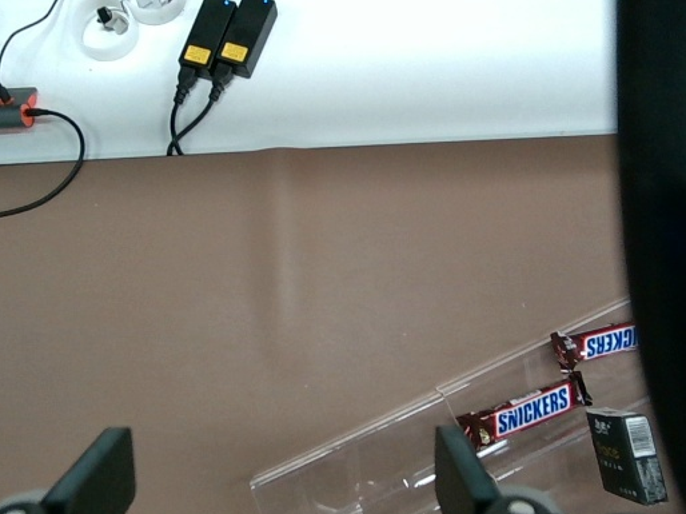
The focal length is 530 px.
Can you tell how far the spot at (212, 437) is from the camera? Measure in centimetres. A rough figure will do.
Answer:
56 centimetres.
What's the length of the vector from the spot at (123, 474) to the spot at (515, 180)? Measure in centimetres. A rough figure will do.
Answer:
61 centimetres.
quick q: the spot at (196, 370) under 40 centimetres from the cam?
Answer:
No.
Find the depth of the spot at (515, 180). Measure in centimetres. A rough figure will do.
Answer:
66 centimetres.
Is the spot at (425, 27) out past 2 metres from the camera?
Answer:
No.
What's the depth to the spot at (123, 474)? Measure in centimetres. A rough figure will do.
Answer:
13 centimetres.
